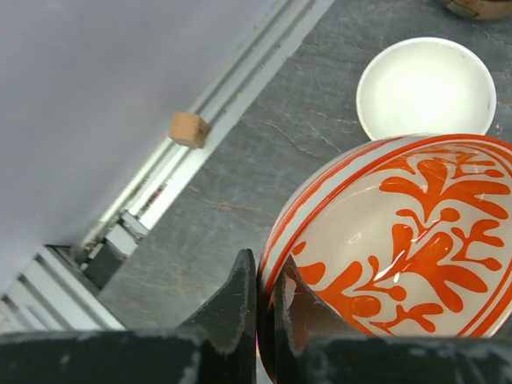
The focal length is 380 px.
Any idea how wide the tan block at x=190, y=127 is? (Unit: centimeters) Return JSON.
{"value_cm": 3.9}
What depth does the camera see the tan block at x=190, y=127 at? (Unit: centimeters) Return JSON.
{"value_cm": 41.0}
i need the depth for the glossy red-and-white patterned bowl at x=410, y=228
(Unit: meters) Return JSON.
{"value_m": 0.172}
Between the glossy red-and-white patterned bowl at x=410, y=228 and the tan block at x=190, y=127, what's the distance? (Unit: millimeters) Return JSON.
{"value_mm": 298}
